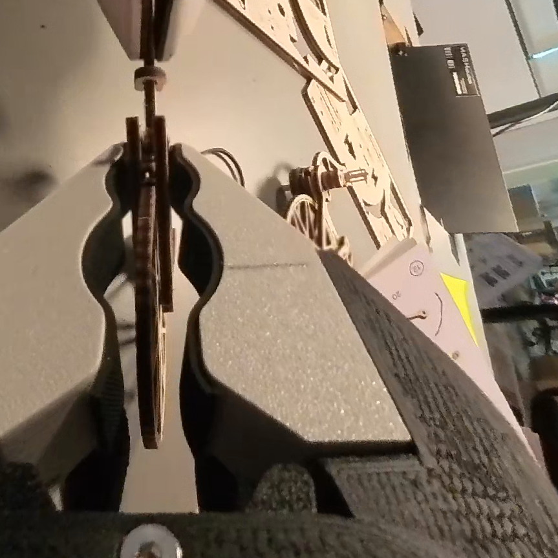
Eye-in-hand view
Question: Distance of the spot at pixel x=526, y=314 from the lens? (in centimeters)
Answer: About 258.3 centimeters.

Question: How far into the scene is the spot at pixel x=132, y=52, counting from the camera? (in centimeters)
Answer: About 12.7 centimeters.

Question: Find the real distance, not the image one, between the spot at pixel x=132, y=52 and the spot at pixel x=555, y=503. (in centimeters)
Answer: About 12.2 centimeters.

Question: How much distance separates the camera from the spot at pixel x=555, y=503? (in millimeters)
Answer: About 72 millimeters.

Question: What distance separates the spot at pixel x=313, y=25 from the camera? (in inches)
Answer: About 13.7 inches.

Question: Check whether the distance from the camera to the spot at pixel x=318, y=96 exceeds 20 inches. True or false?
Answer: False.

